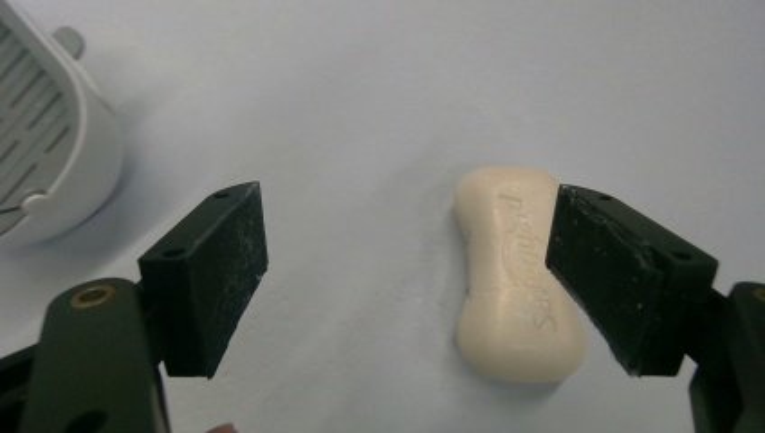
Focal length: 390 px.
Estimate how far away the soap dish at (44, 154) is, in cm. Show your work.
Actual size ≈ 9.3 cm
Edge pixels: (62, 27), (62, 231)
Size in the image = 231 - 27 = 204 px
Distance from the camera = focal length × actual size / size in the image = 390 × 9.3 / 204 = 17.8 cm
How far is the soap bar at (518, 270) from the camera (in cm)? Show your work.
Actual size ≈ 8.7 cm
Edge pixels: (518, 168), (520, 381)
Size in the image = √((520 - 518)² + (381 - 168)²) = 213 px
Distance from the camera = focal length × actual size / size in the image = 390 × 8.7 / 213 = 15.9 cm
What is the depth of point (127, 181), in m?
0.20
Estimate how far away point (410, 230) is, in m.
0.19
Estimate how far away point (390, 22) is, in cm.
23.6
